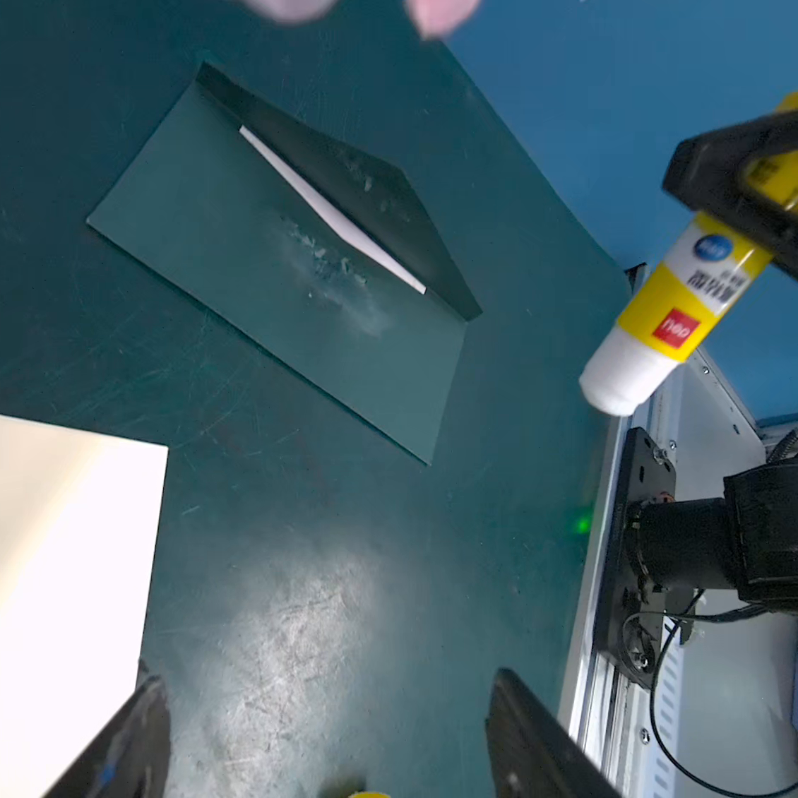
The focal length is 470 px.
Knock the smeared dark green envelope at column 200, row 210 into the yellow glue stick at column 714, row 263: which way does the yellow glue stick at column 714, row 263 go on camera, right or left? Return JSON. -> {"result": "right"}
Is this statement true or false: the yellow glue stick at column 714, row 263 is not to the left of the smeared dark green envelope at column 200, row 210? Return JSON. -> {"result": "true"}
